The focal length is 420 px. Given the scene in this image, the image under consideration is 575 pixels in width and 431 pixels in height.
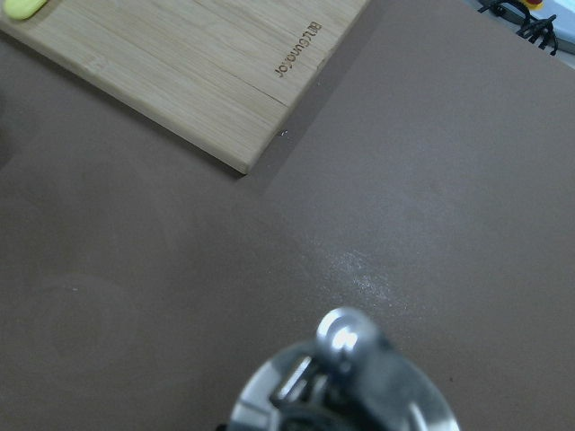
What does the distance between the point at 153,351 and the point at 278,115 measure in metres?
0.194

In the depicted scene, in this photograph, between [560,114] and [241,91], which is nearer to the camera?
[241,91]

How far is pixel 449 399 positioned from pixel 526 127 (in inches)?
9.98

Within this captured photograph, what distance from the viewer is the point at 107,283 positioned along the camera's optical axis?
28.2 centimetres

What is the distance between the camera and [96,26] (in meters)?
0.332

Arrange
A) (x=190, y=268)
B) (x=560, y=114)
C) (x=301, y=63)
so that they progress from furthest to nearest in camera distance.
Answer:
(x=560, y=114) > (x=301, y=63) > (x=190, y=268)

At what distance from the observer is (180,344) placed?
0.275 m

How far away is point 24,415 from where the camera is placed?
0.813ft

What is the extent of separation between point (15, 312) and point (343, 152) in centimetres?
26.2

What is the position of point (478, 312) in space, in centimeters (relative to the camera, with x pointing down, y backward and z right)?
(7.4, -31.5, 14.4)

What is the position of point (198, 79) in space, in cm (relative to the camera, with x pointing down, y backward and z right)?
(-10.7, -32.9, -7.2)

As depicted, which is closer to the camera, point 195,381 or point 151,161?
point 195,381

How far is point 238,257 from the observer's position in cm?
30.2

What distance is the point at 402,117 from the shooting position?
366 mm

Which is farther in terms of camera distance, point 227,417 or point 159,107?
point 159,107

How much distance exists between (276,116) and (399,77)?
13.2cm

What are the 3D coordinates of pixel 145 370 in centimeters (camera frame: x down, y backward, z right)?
(10.0, -26.7, -9.2)

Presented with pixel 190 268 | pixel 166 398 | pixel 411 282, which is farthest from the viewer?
pixel 411 282

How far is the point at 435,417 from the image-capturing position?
273 mm

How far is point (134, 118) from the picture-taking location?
0.327m

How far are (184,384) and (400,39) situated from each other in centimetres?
35.2

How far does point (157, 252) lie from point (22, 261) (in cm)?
8.7

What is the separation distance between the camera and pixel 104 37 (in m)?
0.330
